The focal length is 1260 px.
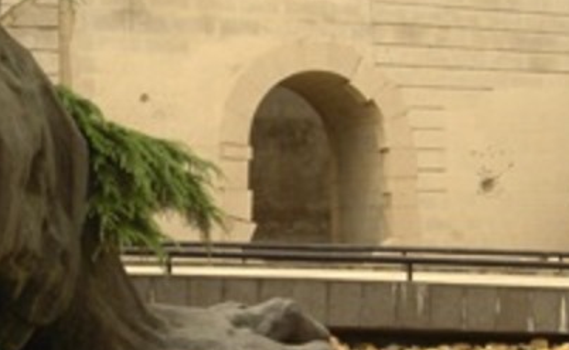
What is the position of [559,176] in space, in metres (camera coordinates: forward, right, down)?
(14.27, 3.08, 0.02)

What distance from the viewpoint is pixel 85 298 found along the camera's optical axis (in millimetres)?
5128

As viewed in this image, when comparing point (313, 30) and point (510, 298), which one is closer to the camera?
point (510, 298)

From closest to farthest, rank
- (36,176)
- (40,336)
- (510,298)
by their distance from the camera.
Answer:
(36,176), (40,336), (510,298)

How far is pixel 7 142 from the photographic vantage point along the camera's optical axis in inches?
155

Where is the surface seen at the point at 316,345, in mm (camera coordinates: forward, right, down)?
(6036, 154, 818)

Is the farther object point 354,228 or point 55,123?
point 354,228

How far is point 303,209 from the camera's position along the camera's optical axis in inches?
736

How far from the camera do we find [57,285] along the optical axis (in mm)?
4677

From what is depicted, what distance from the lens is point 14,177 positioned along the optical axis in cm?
398

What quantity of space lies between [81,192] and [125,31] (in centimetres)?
762

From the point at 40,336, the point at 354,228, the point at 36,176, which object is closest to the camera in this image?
the point at 36,176

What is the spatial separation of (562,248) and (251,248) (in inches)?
241

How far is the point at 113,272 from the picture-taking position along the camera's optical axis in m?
5.27

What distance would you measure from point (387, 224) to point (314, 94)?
1840 mm

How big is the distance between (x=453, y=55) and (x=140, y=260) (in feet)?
19.6

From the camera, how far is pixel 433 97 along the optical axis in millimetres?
13664

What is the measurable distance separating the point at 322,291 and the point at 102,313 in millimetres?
3037

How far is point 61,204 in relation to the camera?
4.69 metres

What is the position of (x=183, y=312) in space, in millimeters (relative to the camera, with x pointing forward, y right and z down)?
(5866, -475, 644)

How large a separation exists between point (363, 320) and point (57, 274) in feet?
12.2

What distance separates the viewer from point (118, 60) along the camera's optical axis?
40.1 feet

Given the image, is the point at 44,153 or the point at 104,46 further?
the point at 104,46
